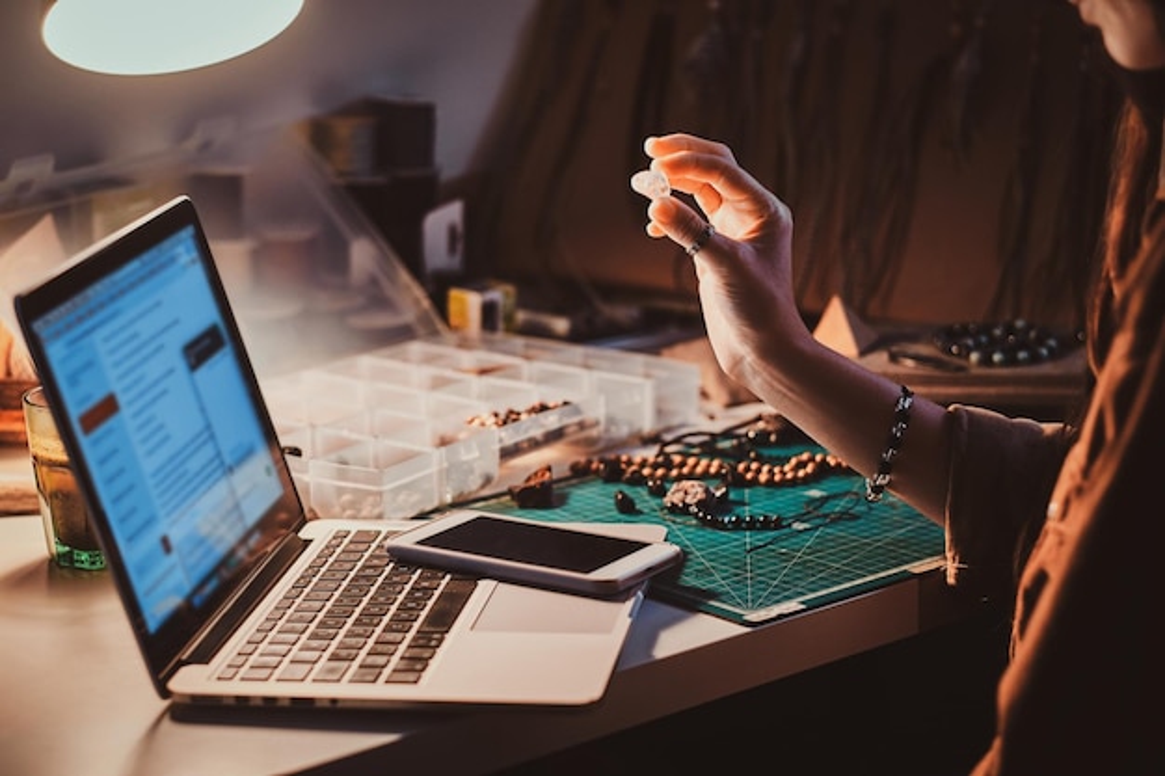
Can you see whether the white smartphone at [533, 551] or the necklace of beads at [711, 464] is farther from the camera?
The necklace of beads sits farther back.
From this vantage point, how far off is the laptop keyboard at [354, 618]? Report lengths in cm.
Close to 115.4 centimeters.
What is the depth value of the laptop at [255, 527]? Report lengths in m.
The camera is 1.216 meters from the laptop at [255, 527].
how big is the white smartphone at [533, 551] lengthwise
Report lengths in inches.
Around 6.1 inches, longest side.
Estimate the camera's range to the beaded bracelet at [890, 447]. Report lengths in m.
That's 1.297 meters.
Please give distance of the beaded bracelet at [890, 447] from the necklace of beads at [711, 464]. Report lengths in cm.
About 18.6 centimeters, straight-line.
